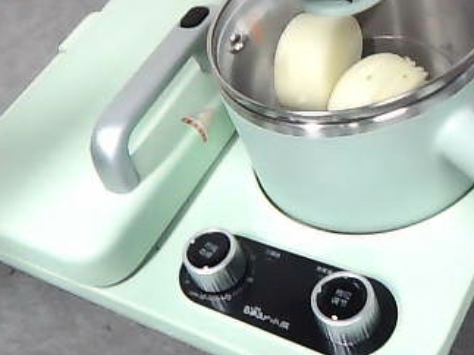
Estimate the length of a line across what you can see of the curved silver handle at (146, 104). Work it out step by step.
Actual span ≈ 12.9 cm
Opposite edges: (101, 180), (205, 7)
Apparent span = sqrt((205 - 101)^2 + (180 - 7)^2) = 202 px
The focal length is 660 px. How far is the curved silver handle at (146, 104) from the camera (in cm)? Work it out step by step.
Distance from the camera = focal length * actual span / apparent span = 660 * 12.9 / 202 = 42.1 cm
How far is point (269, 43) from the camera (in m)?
0.389
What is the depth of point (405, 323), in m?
0.339
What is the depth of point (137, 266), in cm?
40.4
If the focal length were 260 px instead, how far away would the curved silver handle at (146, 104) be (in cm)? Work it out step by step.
Distance from the camera = focal length * actual span / apparent span = 260 * 12.9 / 202 = 16.6 cm
